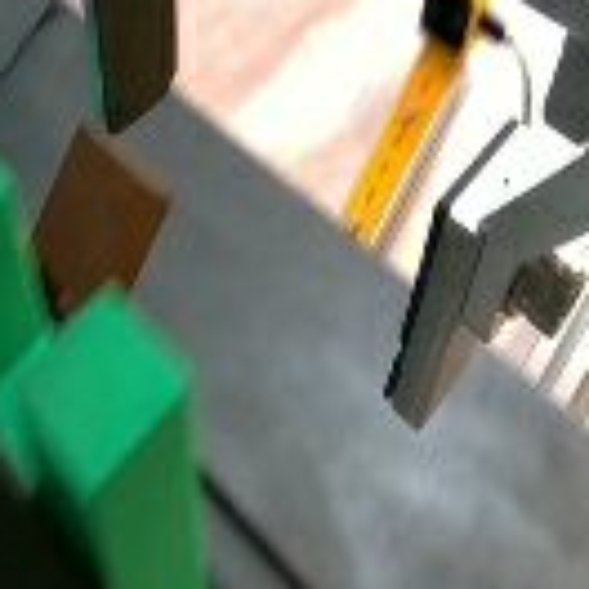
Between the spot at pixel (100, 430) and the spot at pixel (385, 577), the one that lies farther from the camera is the spot at pixel (385, 577).
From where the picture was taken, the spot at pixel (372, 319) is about 19.3 in away.
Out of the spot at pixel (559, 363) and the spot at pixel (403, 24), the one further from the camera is the spot at pixel (403, 24).
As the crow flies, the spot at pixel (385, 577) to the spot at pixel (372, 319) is 5.8 in.
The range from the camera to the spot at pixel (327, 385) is 17.8 in.
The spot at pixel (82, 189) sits 15.9 in from the camera.
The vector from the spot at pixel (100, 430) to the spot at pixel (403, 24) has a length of 21.4 in.
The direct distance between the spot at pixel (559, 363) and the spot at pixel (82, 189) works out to 13.5 in.
